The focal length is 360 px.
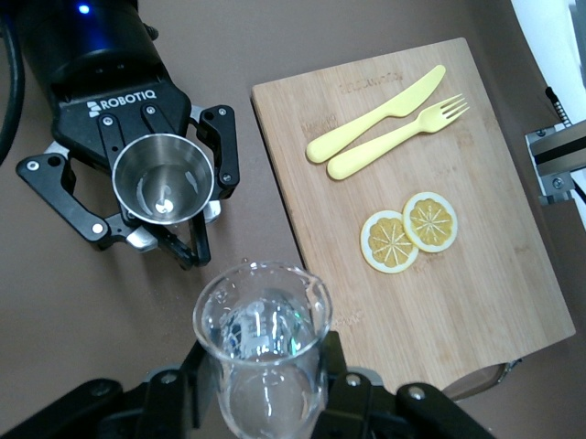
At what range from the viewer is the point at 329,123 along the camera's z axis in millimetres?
341

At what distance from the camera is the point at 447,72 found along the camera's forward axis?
365 millimetres

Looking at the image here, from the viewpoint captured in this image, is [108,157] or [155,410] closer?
[155,410]

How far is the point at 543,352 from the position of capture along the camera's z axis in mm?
360

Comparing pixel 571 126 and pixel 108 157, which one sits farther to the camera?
pixel 571 126

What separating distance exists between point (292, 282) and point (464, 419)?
87mm

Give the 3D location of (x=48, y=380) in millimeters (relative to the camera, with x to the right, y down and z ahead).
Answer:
(-210, 136, 299)

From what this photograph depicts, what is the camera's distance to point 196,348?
0.455ft

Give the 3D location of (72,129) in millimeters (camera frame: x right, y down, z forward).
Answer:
(-121, -50, 191)

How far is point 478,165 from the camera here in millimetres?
357

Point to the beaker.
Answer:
(264, 320)

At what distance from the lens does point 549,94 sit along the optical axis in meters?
0.371

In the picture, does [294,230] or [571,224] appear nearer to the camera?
[294,230]

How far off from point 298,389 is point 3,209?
0.321m

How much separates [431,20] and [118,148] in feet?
1.189

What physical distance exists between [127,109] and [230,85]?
6.58 inches

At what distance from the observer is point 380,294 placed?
1.075 feet

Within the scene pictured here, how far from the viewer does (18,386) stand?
0.296 meters
